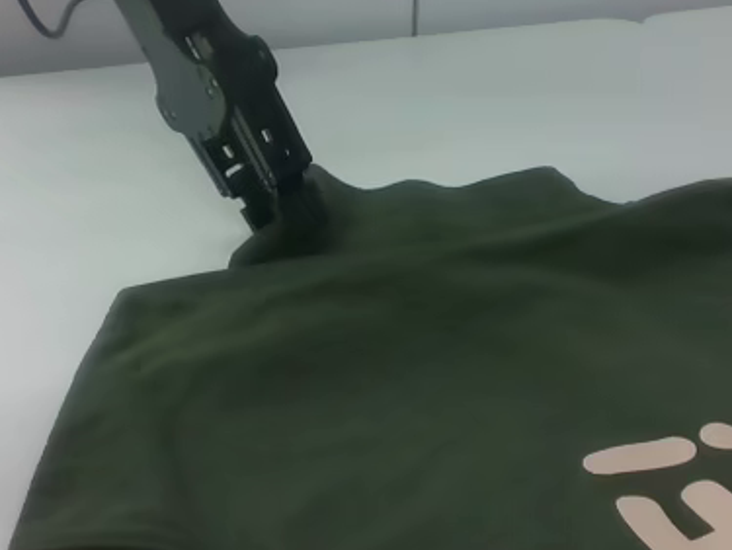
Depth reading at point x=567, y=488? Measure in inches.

14.7

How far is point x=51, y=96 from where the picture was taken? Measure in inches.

28.4

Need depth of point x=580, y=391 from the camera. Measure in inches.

16.5

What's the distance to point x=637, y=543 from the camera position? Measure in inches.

13.7

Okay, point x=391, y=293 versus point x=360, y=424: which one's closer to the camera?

point x=360, y=424

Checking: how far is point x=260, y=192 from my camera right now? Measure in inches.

20.2

